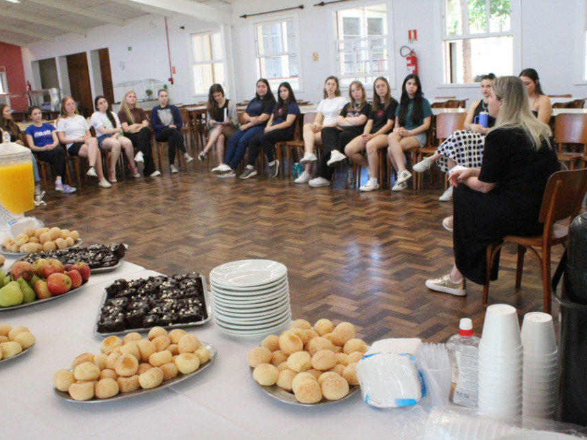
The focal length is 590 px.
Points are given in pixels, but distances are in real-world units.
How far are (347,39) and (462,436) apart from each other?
10.6m

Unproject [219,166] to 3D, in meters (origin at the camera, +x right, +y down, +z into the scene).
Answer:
(-0.94, -0.69, 7.48)

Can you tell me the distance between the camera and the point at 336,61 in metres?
11.0

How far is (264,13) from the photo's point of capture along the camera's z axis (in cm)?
1178

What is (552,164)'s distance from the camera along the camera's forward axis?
2714mm

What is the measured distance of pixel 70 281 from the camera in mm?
1743

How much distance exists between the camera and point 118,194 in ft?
21.5

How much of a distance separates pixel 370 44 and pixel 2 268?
9408 millimetres

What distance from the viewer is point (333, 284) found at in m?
3.31

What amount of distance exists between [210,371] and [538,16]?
8.36 meters

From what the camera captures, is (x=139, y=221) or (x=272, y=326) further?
(x=139, y=221)

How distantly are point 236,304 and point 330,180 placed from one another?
16.4 feet

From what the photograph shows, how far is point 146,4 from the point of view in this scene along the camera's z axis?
10536 millimetres

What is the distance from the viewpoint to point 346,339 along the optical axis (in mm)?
1295

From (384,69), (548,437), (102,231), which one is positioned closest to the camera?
(548,437)

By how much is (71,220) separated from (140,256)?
5.44ft

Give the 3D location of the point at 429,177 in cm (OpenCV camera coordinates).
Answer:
(149, -47, 643)

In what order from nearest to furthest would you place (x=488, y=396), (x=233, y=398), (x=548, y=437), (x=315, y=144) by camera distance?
(x=548, y=437) → (x=488, y=396) → (x=233, y=398) → (x=315, y=144)

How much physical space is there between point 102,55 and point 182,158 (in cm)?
837

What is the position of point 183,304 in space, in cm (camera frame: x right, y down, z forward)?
(-30, 23, 157)

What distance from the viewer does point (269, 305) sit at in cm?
144

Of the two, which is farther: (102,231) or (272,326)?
(102,231)

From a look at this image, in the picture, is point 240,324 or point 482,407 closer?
point 482,407
